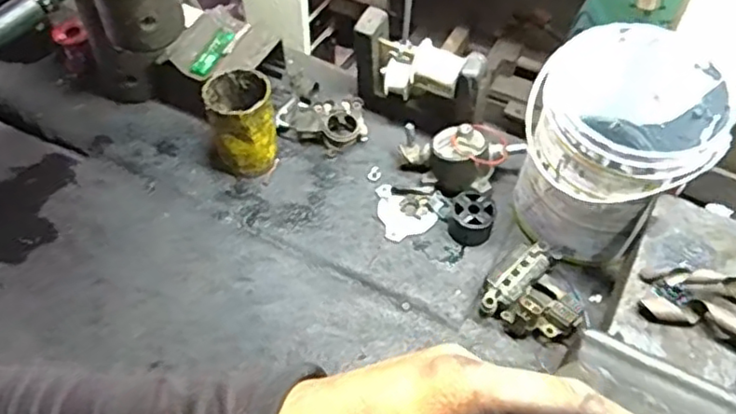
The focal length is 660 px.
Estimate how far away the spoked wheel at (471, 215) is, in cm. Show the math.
Opposite edges: (471, 190), (471, 247)
Real span ≈ 6.5 cm
Span in pixels = 247 - 190 = 57 px
Depth = focal length * real span / span in pixels = 660 * 6.5 / 57 = 75.3 cm
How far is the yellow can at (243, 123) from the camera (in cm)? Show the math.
Opposite edges: (233, 69), (247, 177)
Real span ≈ 13.1 cm
Span in pixels = sqrt((247 - 233)^2 + (177 - 69)^2) = 109 px
Depth = focal length * real span / span in pixels = 660 * 13.1 / 109 = 79.3 cm
